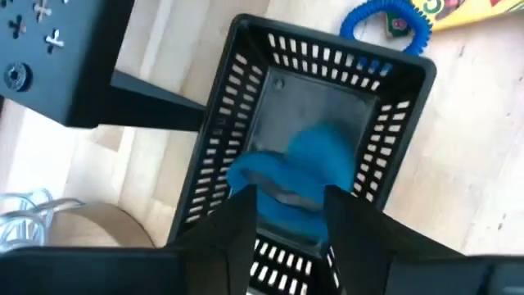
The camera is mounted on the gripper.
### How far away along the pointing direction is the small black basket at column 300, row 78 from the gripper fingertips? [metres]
~0.108 metres.

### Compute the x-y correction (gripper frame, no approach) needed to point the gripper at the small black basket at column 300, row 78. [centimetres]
1.7 centimetres right, then 3.8 centimetres up.

